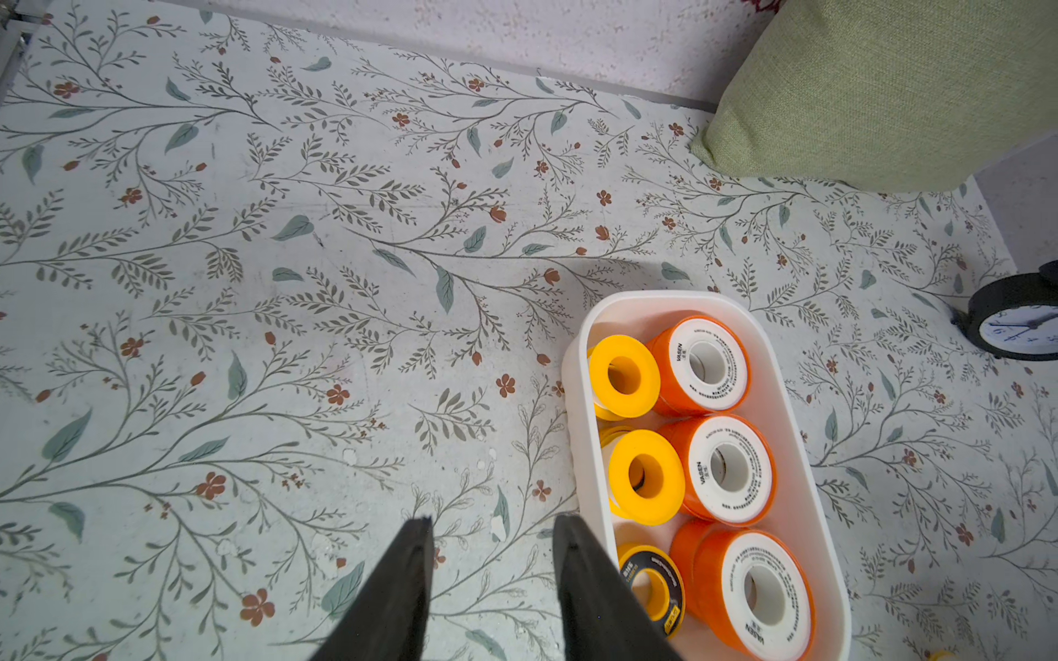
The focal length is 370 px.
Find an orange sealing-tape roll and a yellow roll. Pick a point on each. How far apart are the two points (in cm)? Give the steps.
Orange sealing-tape roll: pixel (700, 354), depth: about 29.6 cm
Yellow roll: pixel (622, 366), depth: about 28.5 cm
Gap in the image plane: about 6.6 cm
Depth gap = 29.6 - 28.5 = 1.1 cm
Straight-line distance = sqrt(gap in the image plane^2 + depth gap^2) = sqrt(6.6^2 + 1.1^2) = 6.7 cm
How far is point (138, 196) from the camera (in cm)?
27.8
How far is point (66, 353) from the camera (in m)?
0.241
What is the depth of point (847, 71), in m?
0.314
